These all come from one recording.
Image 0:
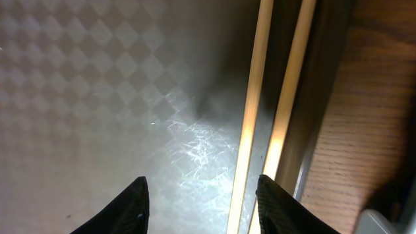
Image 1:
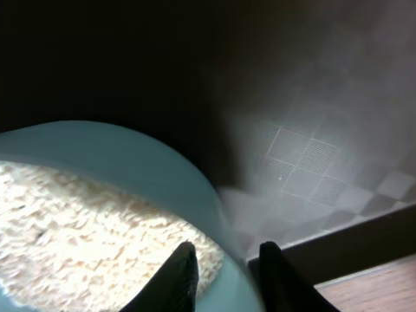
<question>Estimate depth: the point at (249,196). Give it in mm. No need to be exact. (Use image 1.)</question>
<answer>111</answer>
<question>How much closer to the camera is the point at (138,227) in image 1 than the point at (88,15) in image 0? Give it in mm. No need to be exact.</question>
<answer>22</answer>
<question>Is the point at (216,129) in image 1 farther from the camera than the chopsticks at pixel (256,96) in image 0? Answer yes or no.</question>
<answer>No.</answer>
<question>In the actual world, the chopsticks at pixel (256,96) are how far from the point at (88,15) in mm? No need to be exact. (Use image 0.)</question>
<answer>114</answer>
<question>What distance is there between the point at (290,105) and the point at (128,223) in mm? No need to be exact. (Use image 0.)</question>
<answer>93</answer>
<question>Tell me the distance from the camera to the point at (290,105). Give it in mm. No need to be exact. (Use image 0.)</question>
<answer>115</answer>
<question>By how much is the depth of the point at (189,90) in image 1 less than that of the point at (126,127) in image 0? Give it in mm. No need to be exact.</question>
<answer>55</answer>
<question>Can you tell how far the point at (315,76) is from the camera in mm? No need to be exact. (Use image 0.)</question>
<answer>114</answer>
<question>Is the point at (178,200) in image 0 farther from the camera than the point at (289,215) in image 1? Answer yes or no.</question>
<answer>Yes.</answer>
